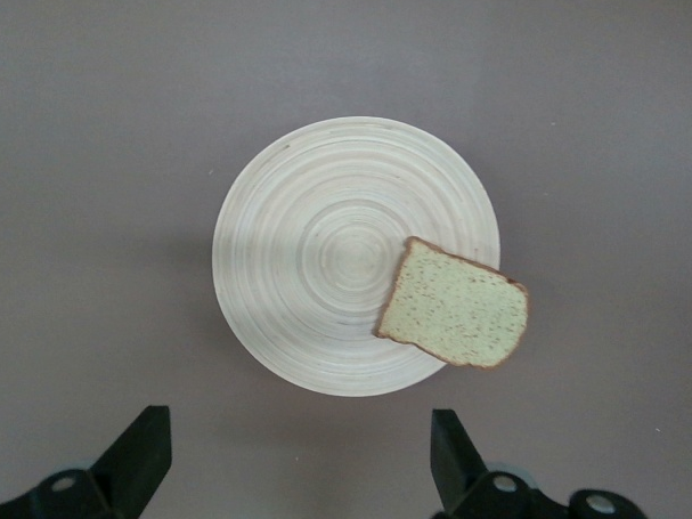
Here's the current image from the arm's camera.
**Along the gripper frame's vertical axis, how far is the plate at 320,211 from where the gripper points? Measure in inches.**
Up by 3.0 in.

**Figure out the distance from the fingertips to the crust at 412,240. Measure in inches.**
13.1 in.

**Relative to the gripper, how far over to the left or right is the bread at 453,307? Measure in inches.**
Right by 5.5 in.

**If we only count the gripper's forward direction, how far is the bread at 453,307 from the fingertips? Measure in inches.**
11.9 in.

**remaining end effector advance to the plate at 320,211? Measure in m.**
0.321 m.

